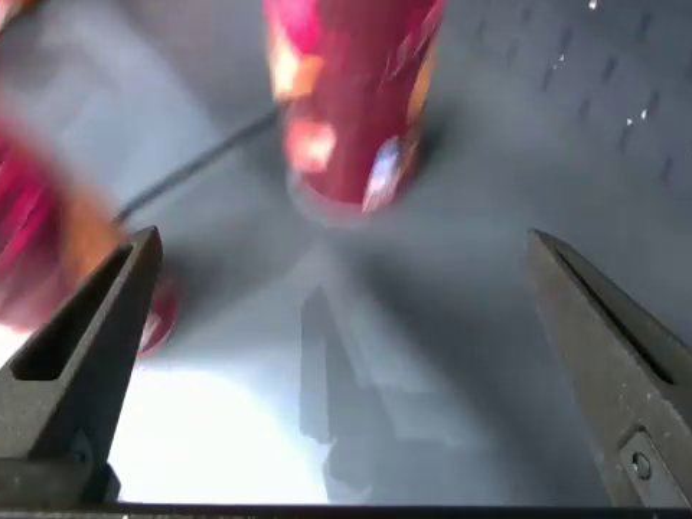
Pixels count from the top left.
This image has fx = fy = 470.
Comparing the surface at (594, 258) with the surface at (101, 51), the object at greater depth is the surface at (101, 51).
Relative to the camera, the surface at (16, 369) sits at a depth of 3.0 in.
Of the two, the surface at (548, 469) and the surface at (116, 339), the farther is the surface at (548, 469).
Looking at the surface at (560, 451) and the surface at (92, 405), the camera sits closer to the surface at (92, 405).
